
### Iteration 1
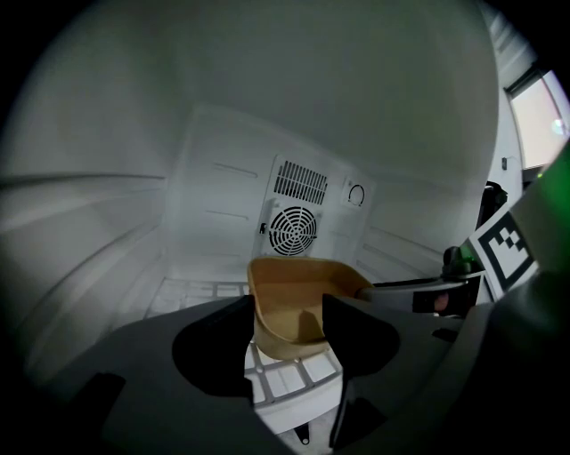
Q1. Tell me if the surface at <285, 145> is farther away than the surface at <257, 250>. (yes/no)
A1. No.

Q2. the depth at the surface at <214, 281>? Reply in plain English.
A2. The surface at <214, 281> has a depth from the camera of 18.5 centimeters.

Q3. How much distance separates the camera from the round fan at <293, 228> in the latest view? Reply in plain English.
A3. Along the camera's viewing axis, the round fan at <293, 228> in the latest view is 19.6 centimeters out.

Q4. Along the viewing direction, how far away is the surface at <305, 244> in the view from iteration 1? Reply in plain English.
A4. From where the picture was taken, the surface at <305, 244> in the view from iteration 1 is about 21.7 centimeters away.


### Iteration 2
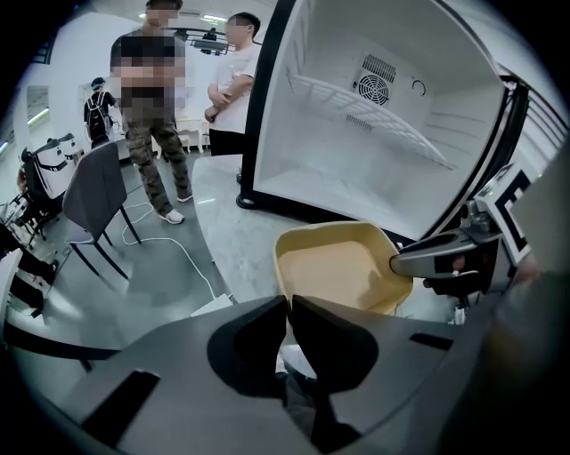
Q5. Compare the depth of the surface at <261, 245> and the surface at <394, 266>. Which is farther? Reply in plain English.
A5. Between the surface at <261, 245> and the surface at <394, 266>, the one lying at greater depth is the surface at <261, 245>.

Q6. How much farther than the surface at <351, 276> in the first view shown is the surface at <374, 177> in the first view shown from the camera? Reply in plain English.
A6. The extra depth of the surface at <374, 177> in the first view shown over the surface at <351, 276> in the first view shown is 7.6 centimeters.

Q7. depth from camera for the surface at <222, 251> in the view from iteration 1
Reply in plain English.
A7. The camera depth at the surface at <222, 251> in the view from iteration 1 is 17.8 centimeters.

